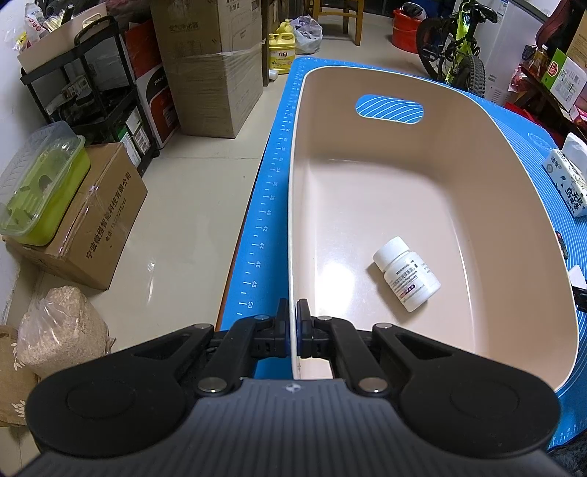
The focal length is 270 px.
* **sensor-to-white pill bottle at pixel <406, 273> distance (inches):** 8
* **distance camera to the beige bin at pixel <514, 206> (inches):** 7
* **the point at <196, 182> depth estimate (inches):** 35
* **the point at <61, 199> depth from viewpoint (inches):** 20
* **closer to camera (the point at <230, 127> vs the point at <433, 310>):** point at <433, 310>
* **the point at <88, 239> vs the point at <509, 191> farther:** point at <88, 239>
